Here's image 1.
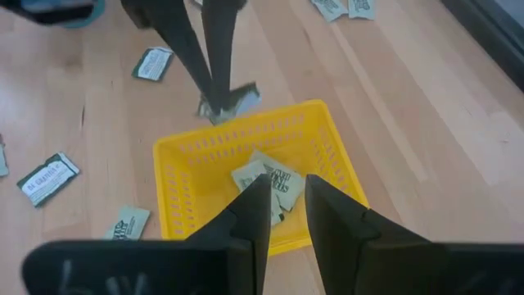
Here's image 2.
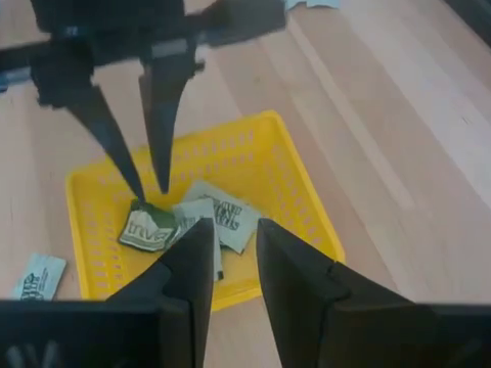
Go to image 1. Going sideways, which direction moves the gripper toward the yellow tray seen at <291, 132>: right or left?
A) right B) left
A) right
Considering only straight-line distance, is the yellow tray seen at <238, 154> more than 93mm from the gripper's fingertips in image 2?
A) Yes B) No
A) Yes
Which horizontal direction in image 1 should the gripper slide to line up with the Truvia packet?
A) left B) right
A) left
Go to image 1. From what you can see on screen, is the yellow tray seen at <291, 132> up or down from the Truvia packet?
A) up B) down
A) up
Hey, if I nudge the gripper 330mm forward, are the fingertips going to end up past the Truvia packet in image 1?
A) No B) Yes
B) Yes
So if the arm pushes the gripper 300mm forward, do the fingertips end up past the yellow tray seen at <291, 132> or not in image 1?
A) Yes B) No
A) Yes
